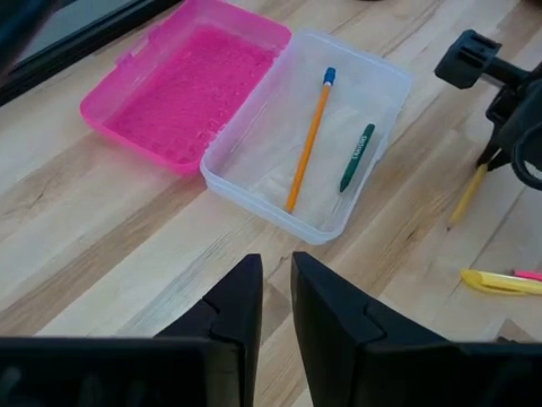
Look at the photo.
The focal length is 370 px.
the orange pencil at (308, 141) depth value (cm): 36.9
pixel (191, 182) depth (from camera) (cm): 34.1
real distance the orange pencil at (308, 141) to the green pen at (357, 157) (cm): 5.0
pixel (469, 54)-to-pixel (483, 216) depth gap (cm): 5.4
which nearer the green pen at (357, 157) or pixel (75, 294): pixel (75, 294)
lens-to-pixel (426, 217) distance (cm): 35.0
distance from pixel (191, 182) to pixel (426, 217) (cm): 22.2
